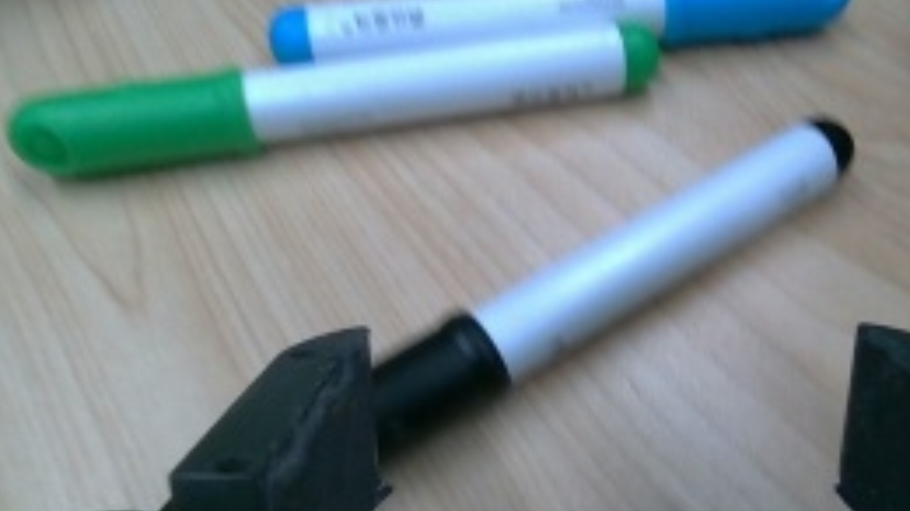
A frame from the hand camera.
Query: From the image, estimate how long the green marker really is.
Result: 13.2 cm.
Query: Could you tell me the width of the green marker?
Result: 1.3 cm.
